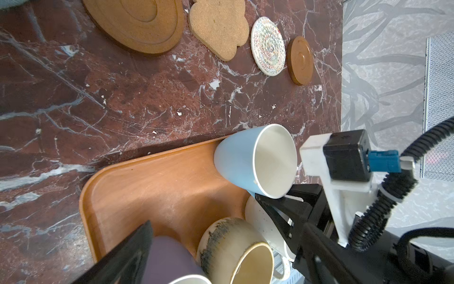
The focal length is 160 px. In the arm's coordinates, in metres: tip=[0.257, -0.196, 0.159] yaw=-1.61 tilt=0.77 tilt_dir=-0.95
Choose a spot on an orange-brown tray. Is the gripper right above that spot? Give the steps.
Orange-brown tray: at (169, 187)
Where the gripper would land: (156, 181)
Offset right in the image: about 0.017 m
Offset up in the image: about -0.011 m
Image right, in the arm's axes = (cos(yaw), sin(yaw)) = (cos(-1.61), sin(-1.61)) = (-0.039, -0.999)
Image up, in the arm's axes = (-sin(yaw), cos(yaw)) = (0.999, -0.039)
Move = offset right * image right + offset up * image up = 0.017 * (-0.039, -0.999) + (-0.011) * (0.999, -0.039) = (-0.012, -0.017) m
Goal = tip + move = (0.257, -0.196) + (-0.012, -0.017) = (0.245, -0.213) m
Distance to move = sqrt((-0.012)^2 + (-0.017)^2) = 0.021 m
Lined up (within 0.02 m)? 0.021 >= 0.02, so no
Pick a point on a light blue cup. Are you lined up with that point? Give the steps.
Light blue cup: at (251, 161)
Where the gripper would land: (156, 181)
Offset right in the image: about 0.073 m
Offset up in the image: about 0.029 m
Image right, in the arm's axes = (cos(yaw), sin(yaw)) = (cos(-1.61), sin(-1.61)) = (-0.039, -0.999)
Image up, in the arm's axes = (-sin(yaw), cos(yaw)) = (0.999, -0.039)
Move = offset right * image right + offset up * image up = 0.073 * (-0.039, -0.999) + 0.029 * (0.999, -0.039) = (0.026, -0.074) m
Goal = tip + move = (0.257, -0.196) + (0.026, -0.074) = (0.283, -0.270) m
Distance to move = sqrt(0.026^2 + (-0.074)^2) = 0.078 m
Lined up (within 0.02 m)? 0.078 >= 0.02, so no
